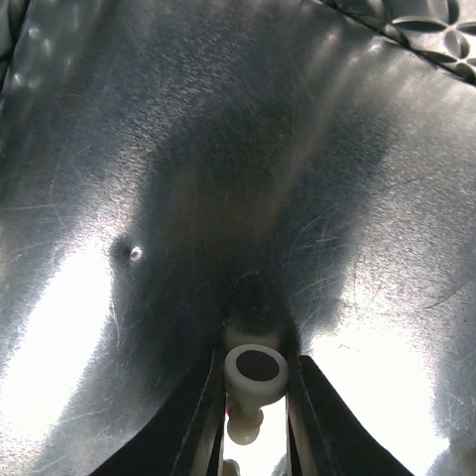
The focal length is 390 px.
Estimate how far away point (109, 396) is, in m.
0.097
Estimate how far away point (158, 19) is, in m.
0.081
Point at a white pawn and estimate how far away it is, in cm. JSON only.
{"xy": [256, 369], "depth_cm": 8.7}
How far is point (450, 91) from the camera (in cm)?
8.9
